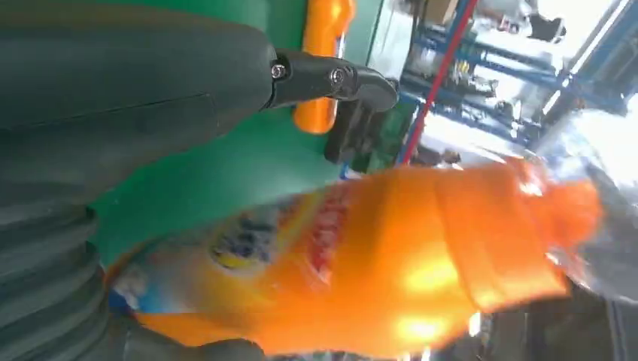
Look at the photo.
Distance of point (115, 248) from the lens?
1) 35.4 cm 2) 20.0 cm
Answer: 1
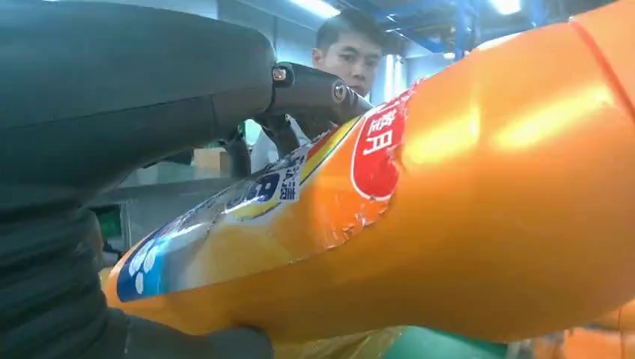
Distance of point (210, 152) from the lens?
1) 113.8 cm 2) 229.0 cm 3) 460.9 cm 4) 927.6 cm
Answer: 1
